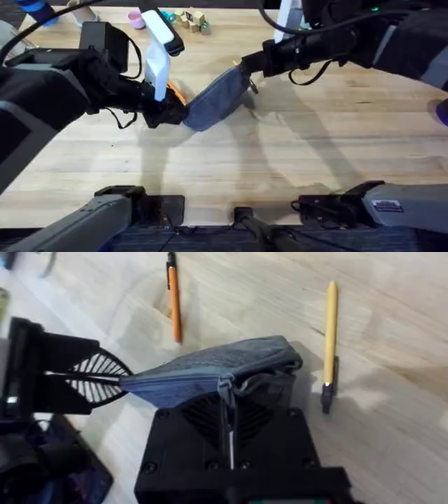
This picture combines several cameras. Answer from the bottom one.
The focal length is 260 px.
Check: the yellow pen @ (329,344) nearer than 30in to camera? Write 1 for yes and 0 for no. 1
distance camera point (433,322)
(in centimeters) 24.6cm
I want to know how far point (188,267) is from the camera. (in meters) 0.382m
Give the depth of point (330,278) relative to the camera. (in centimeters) 29.0cm
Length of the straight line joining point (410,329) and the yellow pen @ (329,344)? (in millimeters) 75mm
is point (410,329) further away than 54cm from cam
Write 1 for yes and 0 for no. 0
